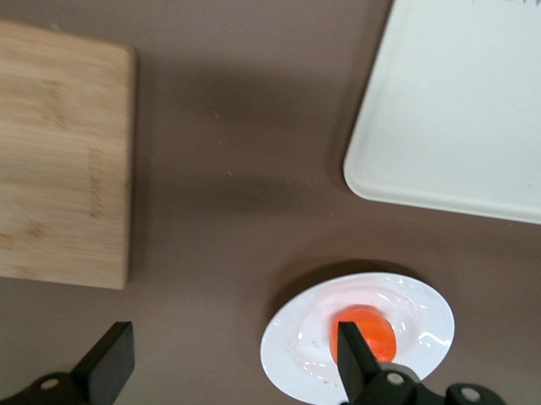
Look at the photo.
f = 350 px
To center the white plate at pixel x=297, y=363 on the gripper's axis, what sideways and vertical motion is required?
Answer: 59 millimetres right; 168 millimetres down.
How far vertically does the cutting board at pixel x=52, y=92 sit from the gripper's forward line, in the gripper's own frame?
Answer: 135 millimetres up.
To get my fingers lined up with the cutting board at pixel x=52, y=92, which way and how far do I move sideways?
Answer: 148 millimetres left.
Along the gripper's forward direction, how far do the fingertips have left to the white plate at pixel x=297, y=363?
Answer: 254 millimetres.
